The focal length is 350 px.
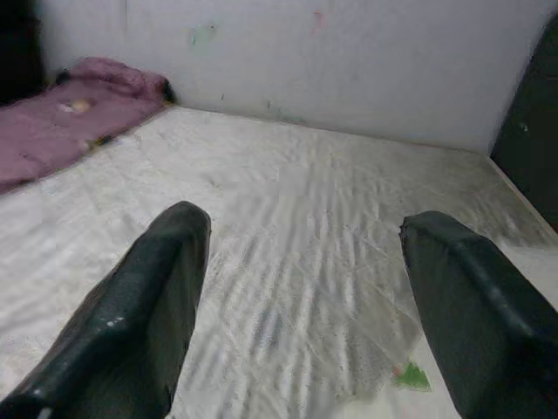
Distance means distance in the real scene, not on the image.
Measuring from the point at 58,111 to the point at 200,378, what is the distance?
1.087 m

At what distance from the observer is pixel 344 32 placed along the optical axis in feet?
3.894

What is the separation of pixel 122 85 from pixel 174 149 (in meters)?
0.483

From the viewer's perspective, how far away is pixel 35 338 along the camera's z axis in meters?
0.498

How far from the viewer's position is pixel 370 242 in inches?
30.04

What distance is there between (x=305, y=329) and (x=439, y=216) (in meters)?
0.497

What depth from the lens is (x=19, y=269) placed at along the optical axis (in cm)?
60.4

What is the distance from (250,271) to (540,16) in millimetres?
1129

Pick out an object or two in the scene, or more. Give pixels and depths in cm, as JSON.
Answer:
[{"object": "small green scrap", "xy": [411, 376], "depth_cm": 38.5}]

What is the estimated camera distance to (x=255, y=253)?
694mm

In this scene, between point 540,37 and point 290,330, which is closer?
point 290,330

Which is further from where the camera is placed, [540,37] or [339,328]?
[540,37]

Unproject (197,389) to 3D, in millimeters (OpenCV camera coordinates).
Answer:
(-106, 235, 455)

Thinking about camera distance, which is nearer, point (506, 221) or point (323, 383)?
point (323, 383)

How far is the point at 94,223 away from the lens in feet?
2.392

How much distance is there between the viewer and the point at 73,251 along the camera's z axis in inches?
25.71

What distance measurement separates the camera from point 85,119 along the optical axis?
113.0 centimetres

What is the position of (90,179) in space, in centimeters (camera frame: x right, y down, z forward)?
(-47.0, -6.9, 87.5)
